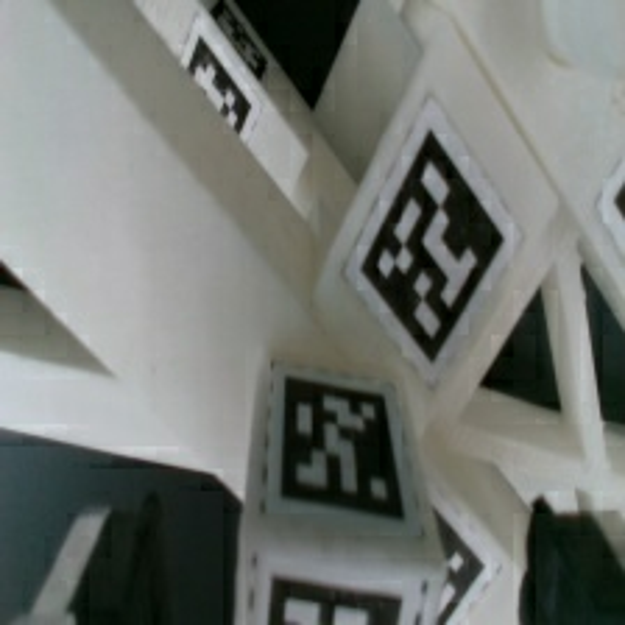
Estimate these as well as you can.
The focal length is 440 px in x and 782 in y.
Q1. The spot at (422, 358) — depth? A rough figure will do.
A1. 97 millimetres

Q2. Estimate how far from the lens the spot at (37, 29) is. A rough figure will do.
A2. 79 millimetres

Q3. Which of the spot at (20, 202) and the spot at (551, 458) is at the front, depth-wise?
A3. the spot at (20, 202)

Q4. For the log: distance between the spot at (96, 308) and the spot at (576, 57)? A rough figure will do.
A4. 95 millimetres

